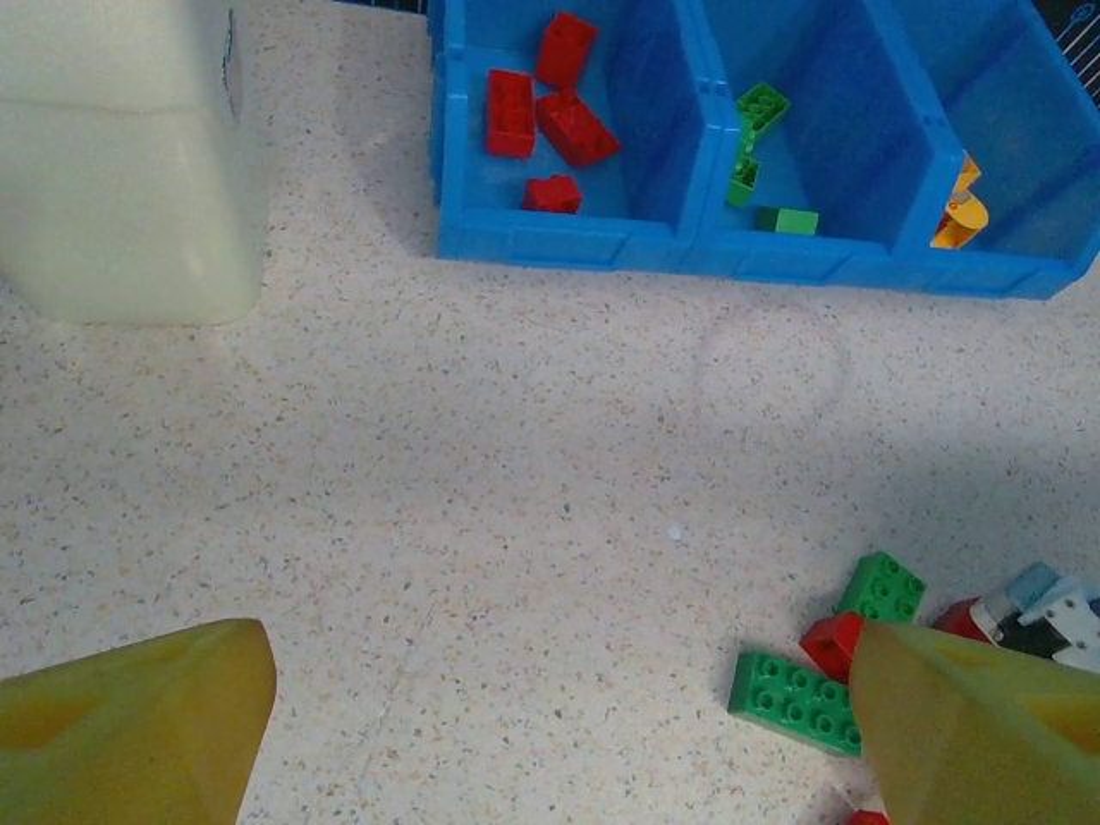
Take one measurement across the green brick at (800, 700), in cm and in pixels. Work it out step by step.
True span: about 3.4 cm
Edges: (788, 735), (812, 671)
Apparent span = sqrt((812 - 788)^2 + (735 - 671)^2) = 68 px
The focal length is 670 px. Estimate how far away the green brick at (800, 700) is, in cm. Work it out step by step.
Depth = focal length * true span / apparent span = 670 * 3.4 / 68 = 33.5 cm
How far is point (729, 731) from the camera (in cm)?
33.8
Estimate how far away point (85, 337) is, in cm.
35.4
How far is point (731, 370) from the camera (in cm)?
43.8
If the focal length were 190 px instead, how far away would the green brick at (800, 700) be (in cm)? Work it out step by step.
Depth = focal length * true span / apparent span = 190 * 3.4 / 68 = 9.5 cm
